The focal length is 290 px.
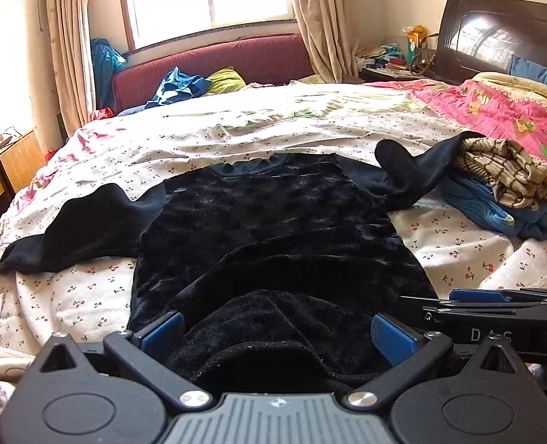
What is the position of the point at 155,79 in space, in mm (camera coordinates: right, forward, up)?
(-921, 1917, 1141)

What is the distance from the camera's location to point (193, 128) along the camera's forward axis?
0.725 metres

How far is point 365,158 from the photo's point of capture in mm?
525

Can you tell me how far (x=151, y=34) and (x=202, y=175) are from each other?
7.531 ft

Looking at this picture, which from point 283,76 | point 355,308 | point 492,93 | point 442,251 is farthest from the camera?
point 283,76

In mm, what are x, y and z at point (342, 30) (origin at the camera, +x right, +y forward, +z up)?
(490, 1724, 1426)

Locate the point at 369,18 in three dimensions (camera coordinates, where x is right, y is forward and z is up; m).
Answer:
(0.754, 1.785, 1.670)

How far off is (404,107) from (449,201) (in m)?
0.547

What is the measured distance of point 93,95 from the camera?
71.77 inches

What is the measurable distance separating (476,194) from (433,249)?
152mm

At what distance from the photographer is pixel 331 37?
1.749 metres

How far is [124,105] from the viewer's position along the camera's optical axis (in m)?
1.993

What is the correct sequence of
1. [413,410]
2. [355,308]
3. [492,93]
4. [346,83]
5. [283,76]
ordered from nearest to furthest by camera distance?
1. [413,410]
2. [355,308]
3. [492,93]
4. [346,83]
5. [283,76]

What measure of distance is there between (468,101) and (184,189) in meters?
0.898

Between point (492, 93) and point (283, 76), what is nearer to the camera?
point (492, 93)

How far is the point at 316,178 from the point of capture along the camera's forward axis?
0.451 meters

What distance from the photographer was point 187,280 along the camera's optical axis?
0.296 m

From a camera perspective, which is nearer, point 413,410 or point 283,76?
point 413,410

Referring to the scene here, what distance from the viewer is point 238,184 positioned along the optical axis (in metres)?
0.467

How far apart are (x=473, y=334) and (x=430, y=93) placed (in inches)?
40.29

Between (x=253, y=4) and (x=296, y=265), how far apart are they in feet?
8.193

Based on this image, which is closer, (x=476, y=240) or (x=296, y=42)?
(x=476, y=240)

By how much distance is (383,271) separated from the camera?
0.838 feet
